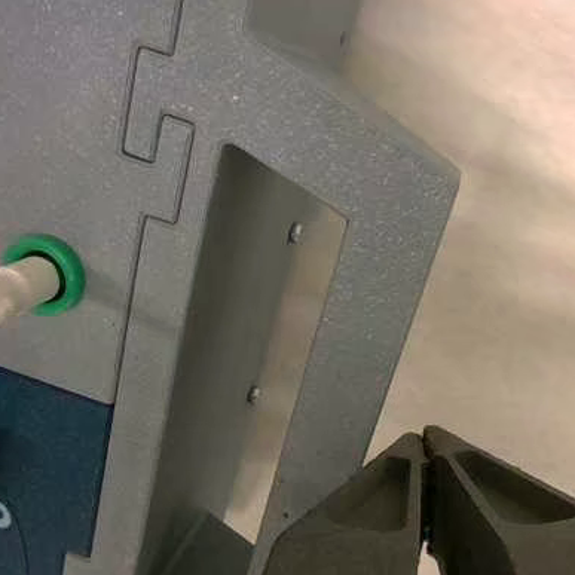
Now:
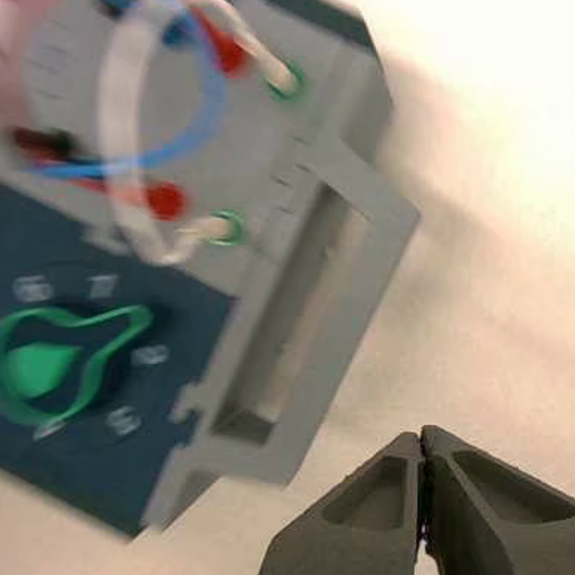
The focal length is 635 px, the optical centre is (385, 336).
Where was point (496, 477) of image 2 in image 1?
on the gripper
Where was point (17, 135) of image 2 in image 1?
out of view
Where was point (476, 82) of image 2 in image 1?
out of view
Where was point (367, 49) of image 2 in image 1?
out of view
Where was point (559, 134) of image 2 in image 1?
out of view
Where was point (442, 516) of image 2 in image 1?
on the gripper
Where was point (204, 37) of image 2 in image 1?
out of view
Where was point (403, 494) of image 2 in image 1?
on the gripper
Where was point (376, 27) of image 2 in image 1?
out of view
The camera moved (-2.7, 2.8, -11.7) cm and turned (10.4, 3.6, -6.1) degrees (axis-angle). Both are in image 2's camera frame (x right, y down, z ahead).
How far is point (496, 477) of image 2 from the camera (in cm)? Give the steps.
In image 1: it moves with the camera, so can't triangulate
Depth by eye ~ 10.6 cm
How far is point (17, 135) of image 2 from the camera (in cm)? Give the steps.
In image 1: out of view, so can't triangulate
Depth by eye ~ 23.1 cm
